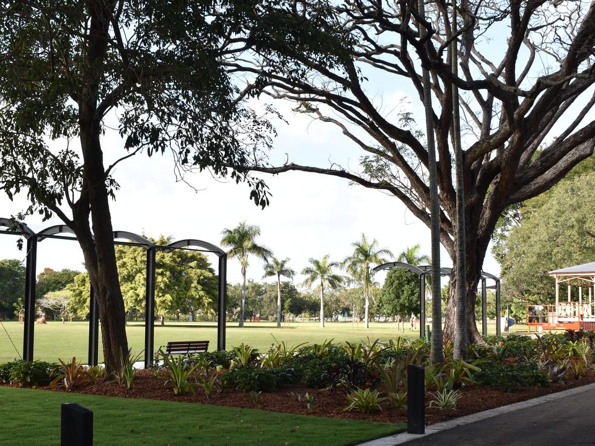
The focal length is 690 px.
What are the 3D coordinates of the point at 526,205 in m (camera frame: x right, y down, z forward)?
(16.80, -1.30, 51.36)

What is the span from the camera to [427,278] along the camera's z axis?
41.6m

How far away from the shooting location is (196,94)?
9.95 metres

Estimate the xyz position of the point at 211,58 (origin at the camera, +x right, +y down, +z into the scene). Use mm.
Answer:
(-1236, -2367, 9881)

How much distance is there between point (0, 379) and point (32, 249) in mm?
2720

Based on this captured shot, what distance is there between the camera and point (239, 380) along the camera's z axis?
11.1m

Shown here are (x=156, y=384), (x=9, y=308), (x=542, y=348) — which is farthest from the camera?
(x=9, y=308)

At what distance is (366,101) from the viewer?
17897mm

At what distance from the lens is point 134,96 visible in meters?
10.4

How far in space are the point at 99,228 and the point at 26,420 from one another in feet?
15.3

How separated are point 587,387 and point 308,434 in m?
7.76

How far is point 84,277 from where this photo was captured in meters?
61.0

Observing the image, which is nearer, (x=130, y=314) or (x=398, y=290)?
(x=398, y=290)

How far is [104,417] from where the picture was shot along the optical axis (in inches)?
333

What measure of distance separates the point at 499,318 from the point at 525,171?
1129cm

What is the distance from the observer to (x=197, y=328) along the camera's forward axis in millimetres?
54478

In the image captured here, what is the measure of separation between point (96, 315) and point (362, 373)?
24.1 feet

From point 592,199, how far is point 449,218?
23.1 metres

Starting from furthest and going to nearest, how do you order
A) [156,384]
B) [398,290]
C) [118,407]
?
1. [398,290]
2. [156,384]
3. [118,407]

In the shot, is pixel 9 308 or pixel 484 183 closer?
pixel 484 183

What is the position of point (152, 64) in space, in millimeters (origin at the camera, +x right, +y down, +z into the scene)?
(-2132, -2323, 10041)

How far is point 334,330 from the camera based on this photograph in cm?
5604

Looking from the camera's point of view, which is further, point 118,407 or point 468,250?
point 468,250
